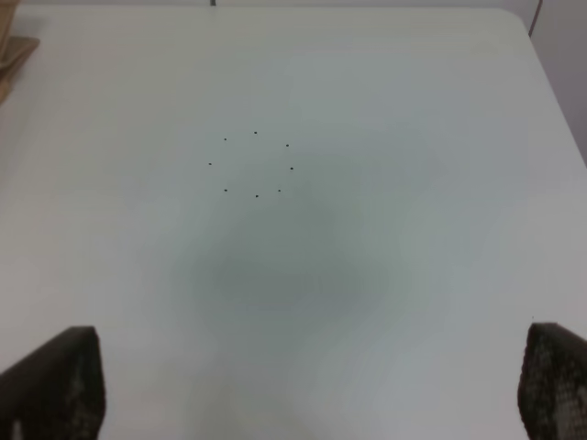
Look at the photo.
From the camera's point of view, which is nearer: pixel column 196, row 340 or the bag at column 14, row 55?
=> pixel column 196, row 340
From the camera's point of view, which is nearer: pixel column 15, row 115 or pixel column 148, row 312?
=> pixel column 148, row 312
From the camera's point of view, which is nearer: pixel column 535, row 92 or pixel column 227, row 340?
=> pixel column 227, row 340
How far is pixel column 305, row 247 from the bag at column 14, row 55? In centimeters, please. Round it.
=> 37 cm
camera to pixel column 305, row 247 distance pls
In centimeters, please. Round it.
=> 43 cm
